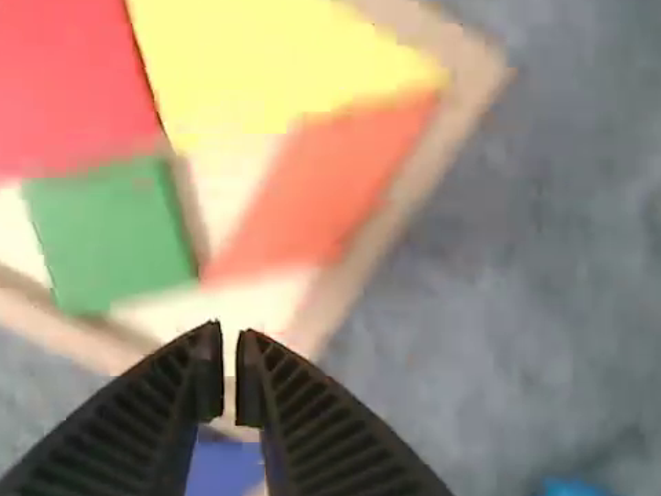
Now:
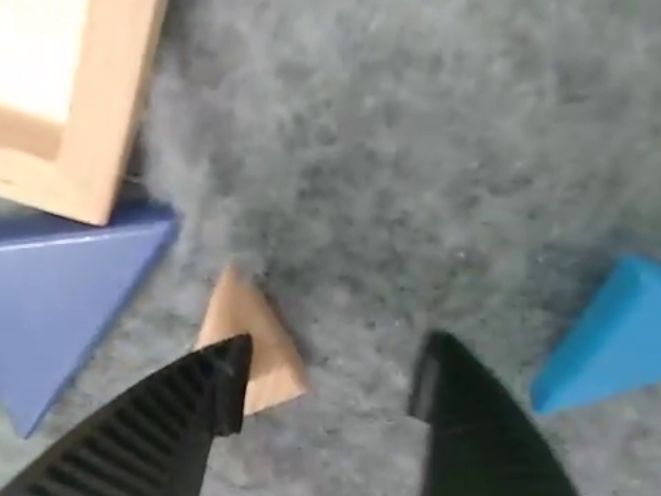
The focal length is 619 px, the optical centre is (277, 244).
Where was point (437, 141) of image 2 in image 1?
[460, 399]
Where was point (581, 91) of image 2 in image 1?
[536, 384]
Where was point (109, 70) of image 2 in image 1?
[302, 342]
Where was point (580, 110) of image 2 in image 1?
[535, 394]
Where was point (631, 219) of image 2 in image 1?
[558, 457]
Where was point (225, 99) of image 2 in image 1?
[349, 360]
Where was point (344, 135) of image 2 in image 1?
[410, 388]
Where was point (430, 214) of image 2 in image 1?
[450, 439]
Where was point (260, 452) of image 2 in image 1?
out of view
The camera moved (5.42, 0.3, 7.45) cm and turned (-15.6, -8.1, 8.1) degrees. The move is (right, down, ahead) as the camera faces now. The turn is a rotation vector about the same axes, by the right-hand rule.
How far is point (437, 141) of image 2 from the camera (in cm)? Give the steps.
Same point in image 1: (460, 399)
Lens distortion: small
With the camera's turn undone = (460, 399) rotated by (15.6, 8.1, -8.1) degrees = (563, 197)
Parallax in x = 563 - 437 = 126 px
Pixels from centre = 563 - 277 = 286 px
Depth = (focal length × move right - pixels from centre × move ahead) / parallax = (619 × 5.42 - 286 × 7.45) / 126 = (3354.98 - 2130.7) / 126 = 1224.28 / 126 = 9.7 cm
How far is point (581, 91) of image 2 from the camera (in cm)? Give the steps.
Same point in image 1: (536, 384)
Lens distortion: small
With the camera's turn undone = (536, 384) rotated by (15.6, 8.1, -8.1) degrees = (647, 171)
Parallax in y = 171 - 91 = 80 px
Pixels from centre = 171 - 244 = -73 px
Depth = (focal length × move down - pixels from centre × move ahead) / parallax = (619 × 0.3 - (-73) × 7.45) / 80 = (185.7 - (-543.85)) / 80 = 729.55 / 80 = 9.1 cm
